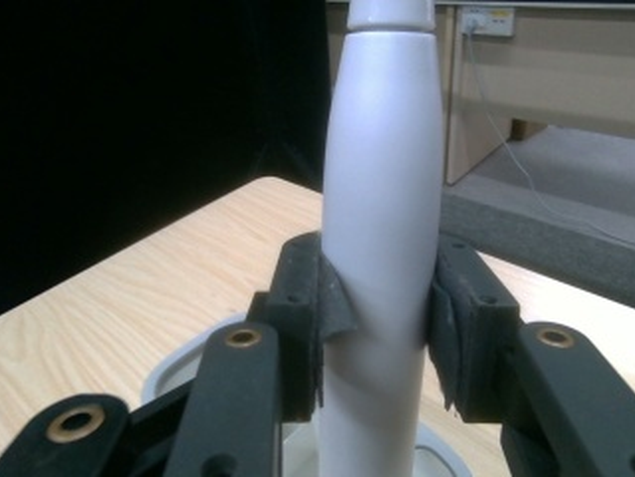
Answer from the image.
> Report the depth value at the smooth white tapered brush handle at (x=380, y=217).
8.2 centimetres.
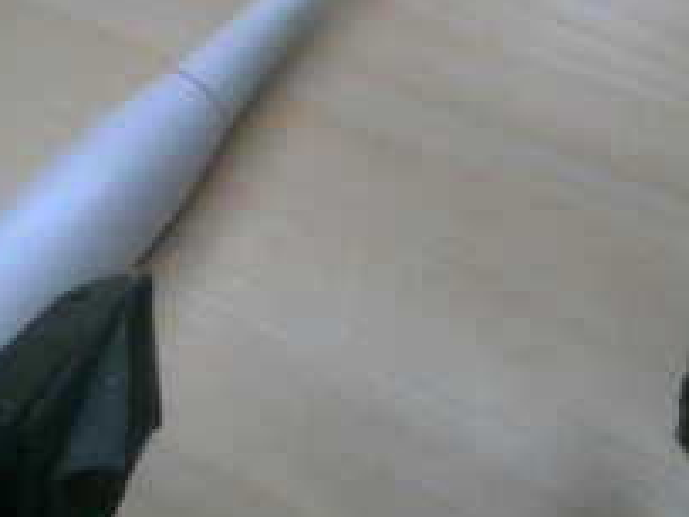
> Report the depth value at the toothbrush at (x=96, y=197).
13.6 centimetres.
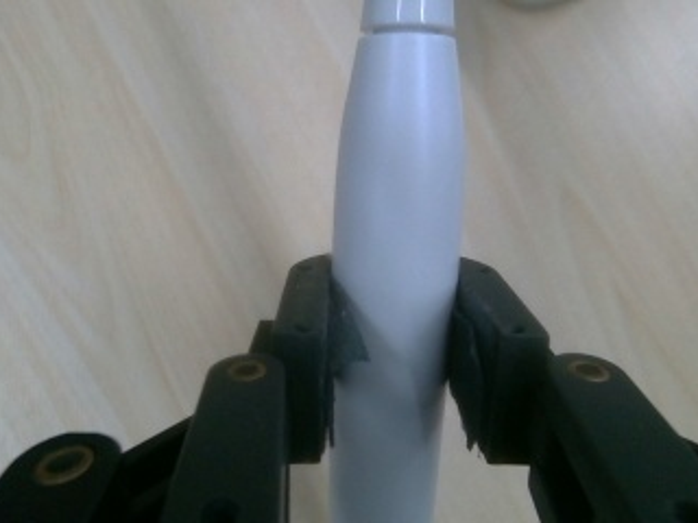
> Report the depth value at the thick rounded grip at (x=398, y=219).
8.2 centimetres.
